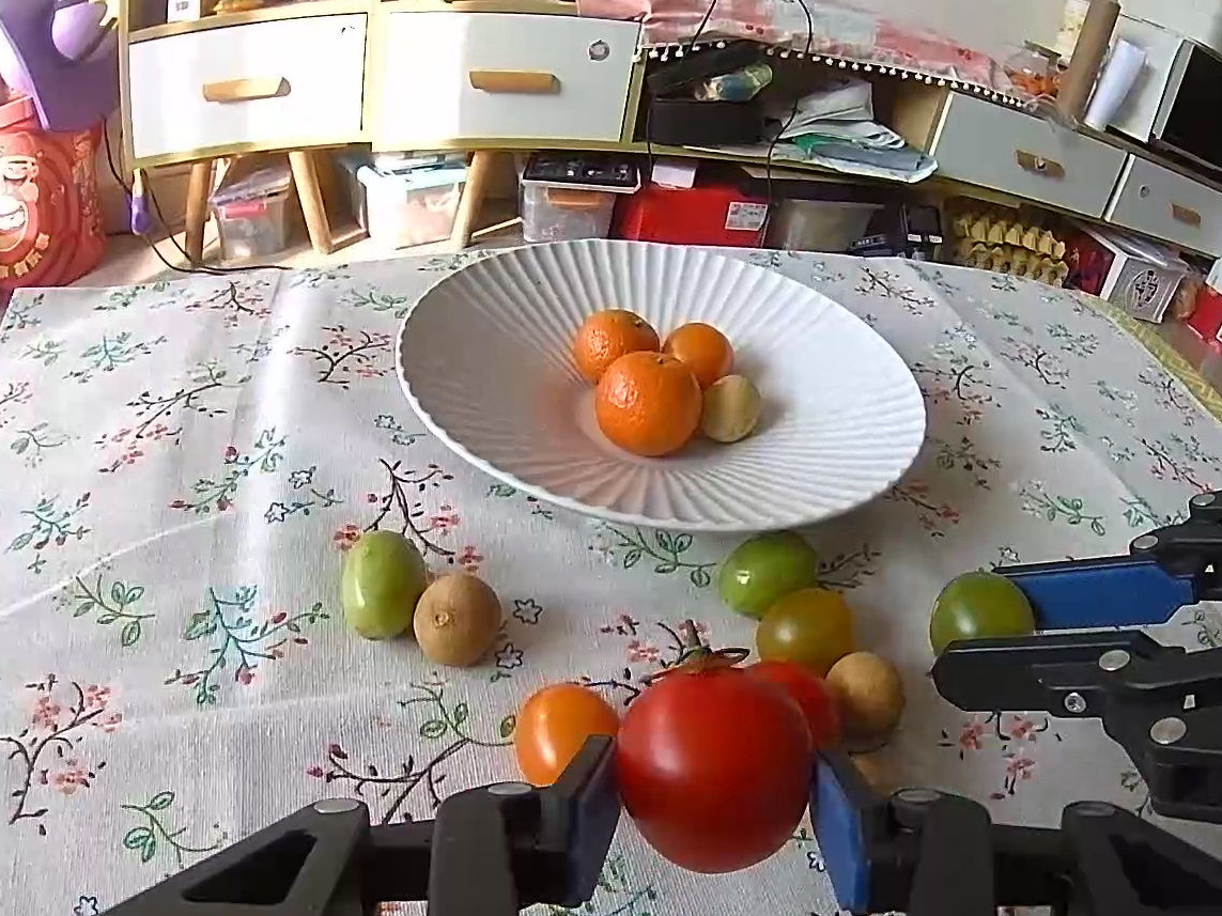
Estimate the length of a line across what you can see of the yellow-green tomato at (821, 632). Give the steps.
Real size: about 3.1 cm
Edges: (761, 614), (856, 643)
Size in pixels = sqrt((856 - 761)^2 + (643 - 614)^2) = 99 px
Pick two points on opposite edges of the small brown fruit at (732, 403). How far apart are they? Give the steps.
Real size: about 2.8 cm
Edges: (727, 443), (736, 374)
Size in pixels = sqrt((736 - 727)^2 + (443 - 374)^2) = 70 px
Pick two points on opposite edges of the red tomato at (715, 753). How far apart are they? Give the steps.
Real size: about 3.7 cm
Edges: (715, 671), (715, 872)
Size in pixels = 872 - 671 = 201 px
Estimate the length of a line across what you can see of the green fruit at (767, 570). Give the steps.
Real size: about 3.4 cm
Edges: (721, 599), (809, 544)
Size in pixels = sqrt((809 - 721)^2 + (599 - 544)^2) = 104 px
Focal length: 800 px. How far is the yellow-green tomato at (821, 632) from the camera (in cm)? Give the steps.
Depth = focal length * real size / size in pixels = 800 * 3.1 / 99 = 25.1 cm
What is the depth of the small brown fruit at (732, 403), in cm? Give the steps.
Depth = focal length * real size / size in pixels = 800 * 2.8 / 70 = 32.0 cm
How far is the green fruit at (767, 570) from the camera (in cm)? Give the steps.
Depth = focal length * real size / size in pixels = 800 * 3.4 / 104 = 26.2 cm
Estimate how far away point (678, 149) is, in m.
1.092
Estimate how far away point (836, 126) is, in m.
1.148
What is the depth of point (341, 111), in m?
0.888
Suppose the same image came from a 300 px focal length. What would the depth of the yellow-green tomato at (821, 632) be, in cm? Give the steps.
Depth = focal length * real size / size in pixels = 300 * 3.1 / 99 = 9.4 cm
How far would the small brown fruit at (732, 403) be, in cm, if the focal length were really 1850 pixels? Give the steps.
Depth = focal length * real size / size in pixels = 1850 * 2.8 / 70 = 74.0 cm
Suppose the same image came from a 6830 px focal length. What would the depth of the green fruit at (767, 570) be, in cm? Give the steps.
Depth = focal length * real size / size in pixels = 6830 * 3.4 / 104 = 223.3 cm
